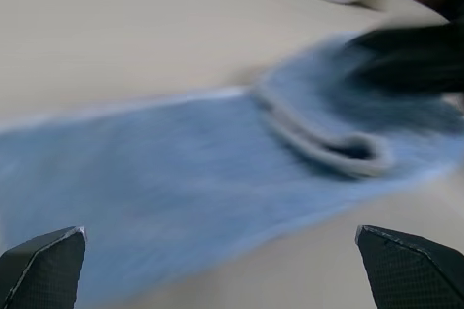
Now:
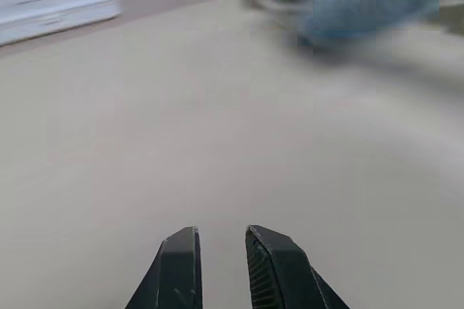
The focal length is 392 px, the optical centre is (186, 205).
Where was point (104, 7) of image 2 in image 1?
out of view
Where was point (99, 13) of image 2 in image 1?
out of view
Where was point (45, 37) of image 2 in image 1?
out of view
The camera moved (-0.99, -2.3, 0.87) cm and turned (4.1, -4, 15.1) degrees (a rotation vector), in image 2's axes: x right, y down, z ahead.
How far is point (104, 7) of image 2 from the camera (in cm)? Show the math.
In image 1: out of view, so can't triangulate
Depth ≈ 51.0 cm
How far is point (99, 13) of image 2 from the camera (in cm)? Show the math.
In image 1: out of view, so can't triangulate
Depth ≈ 51.0 cm
